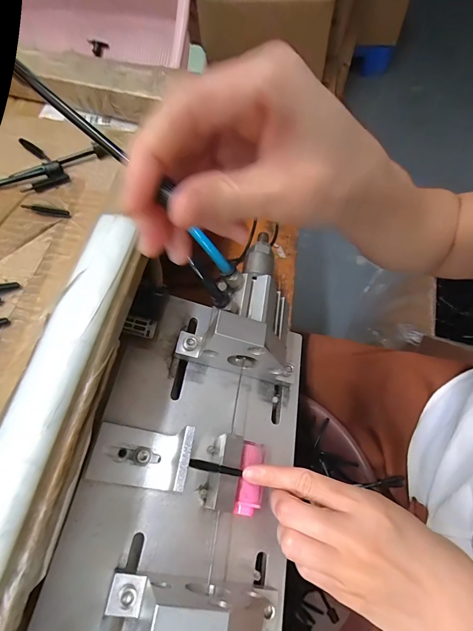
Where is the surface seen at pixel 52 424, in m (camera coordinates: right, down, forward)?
(-0.089, 0.053, 0.162)

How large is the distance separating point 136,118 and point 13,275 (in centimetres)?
16.0

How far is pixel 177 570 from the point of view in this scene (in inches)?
8.81

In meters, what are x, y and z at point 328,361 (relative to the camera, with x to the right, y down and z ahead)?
(0.135, 0.067, 0.492)

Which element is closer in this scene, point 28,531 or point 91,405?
point 28,531

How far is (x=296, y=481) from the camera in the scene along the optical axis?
8.75 inches

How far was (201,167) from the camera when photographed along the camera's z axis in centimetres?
15.1

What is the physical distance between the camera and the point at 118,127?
279mm

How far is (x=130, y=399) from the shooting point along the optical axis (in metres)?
0.260

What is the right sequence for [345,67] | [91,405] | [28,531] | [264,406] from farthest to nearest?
[345,67]
[264,406]
[91,405]
[28,531]

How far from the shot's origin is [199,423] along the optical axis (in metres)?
0.270

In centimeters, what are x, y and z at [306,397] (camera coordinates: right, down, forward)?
(10.4, 12.1, 49.4)

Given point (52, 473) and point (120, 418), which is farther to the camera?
point (120, 418)

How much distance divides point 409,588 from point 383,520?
0.111 feet

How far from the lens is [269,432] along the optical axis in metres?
0.284

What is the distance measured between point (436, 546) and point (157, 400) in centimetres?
20.4

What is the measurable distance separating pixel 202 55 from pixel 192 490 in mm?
1282

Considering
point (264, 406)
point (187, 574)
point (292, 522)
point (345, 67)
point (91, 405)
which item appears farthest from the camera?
point (345, 67)

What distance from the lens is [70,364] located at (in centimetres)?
17.3

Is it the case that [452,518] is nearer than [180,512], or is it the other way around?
[180,512]

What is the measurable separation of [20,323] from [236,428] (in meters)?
0.176

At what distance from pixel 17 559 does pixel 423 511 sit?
1.170 feet

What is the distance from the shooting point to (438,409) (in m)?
0.400
